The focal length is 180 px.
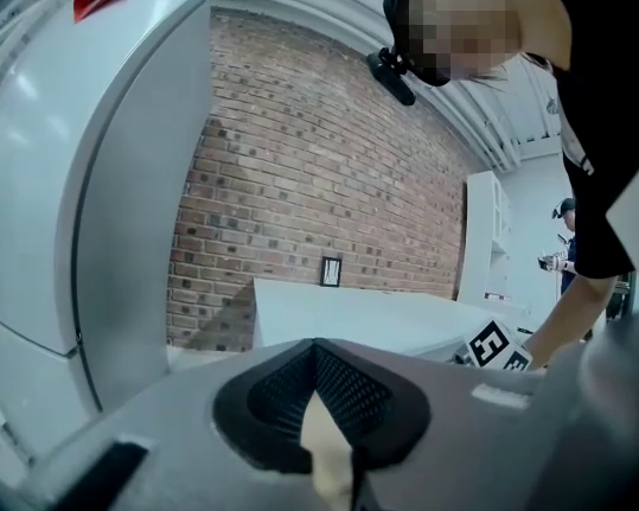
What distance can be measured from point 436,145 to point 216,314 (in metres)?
2.08

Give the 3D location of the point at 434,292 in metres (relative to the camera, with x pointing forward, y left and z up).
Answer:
(1.358, -0.968, -0.311)

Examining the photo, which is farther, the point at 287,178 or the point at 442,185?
the point at 442,185

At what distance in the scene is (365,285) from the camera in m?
1.04

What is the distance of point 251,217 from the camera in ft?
2.50

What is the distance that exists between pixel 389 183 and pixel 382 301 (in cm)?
75.0

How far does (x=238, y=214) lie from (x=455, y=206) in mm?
1822

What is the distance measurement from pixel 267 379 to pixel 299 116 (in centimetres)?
109.1

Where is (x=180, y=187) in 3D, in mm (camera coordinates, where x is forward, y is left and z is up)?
(548, 529, 260)

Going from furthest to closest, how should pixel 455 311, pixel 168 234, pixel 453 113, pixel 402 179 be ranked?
pixel 453 113 → pixel 402 179 → pixel 455 311 → pixel 168 234

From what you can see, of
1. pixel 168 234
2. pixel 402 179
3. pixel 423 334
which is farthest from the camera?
pixel 402 179

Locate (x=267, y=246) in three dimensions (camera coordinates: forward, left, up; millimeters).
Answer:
(798, 240, 44)

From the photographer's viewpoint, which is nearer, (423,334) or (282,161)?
(423,334)

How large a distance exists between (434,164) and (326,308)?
1.52 metres

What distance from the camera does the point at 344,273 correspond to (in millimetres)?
976

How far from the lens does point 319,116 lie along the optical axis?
0.85 metres

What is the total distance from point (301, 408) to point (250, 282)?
762mm

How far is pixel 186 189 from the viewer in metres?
0.63

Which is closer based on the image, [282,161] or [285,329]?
[285,329]

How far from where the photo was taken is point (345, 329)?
17.53 inches

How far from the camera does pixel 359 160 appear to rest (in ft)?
3.19

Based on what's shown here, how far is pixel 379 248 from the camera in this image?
1069 millimetres

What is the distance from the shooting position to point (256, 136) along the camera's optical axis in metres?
0.73
